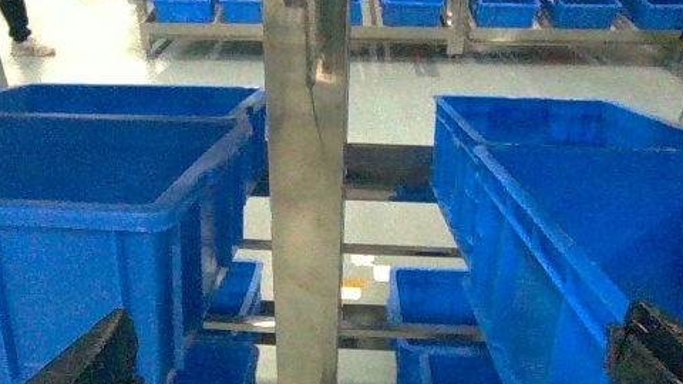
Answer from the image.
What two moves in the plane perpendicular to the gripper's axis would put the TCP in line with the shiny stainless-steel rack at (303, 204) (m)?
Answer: 0.021 left, then 0.083 down
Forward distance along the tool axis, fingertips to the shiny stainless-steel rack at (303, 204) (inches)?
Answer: 7.1
